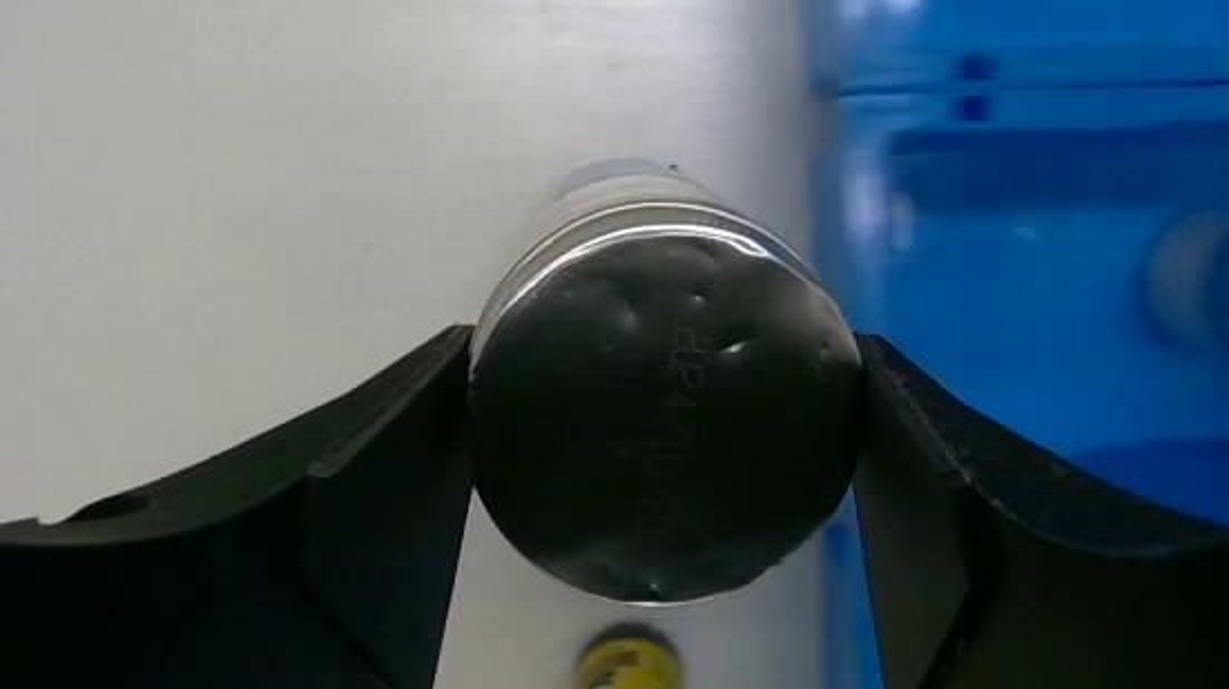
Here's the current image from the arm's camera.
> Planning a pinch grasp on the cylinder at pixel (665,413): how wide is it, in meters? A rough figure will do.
About 0.06 metres
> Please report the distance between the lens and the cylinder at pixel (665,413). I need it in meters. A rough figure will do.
About 0.12 metres
